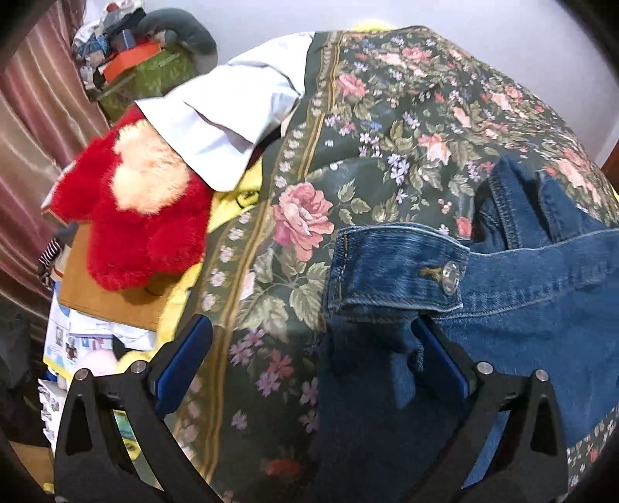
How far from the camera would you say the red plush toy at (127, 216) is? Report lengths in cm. 19.9 centimetres
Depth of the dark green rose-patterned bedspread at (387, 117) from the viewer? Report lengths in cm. 25.6 centimetres
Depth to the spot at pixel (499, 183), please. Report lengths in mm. 148 millimetres
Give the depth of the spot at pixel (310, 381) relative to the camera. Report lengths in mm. 121 millimetres
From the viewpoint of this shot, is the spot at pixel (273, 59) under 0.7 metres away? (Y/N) Y
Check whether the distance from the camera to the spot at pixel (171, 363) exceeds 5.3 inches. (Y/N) N
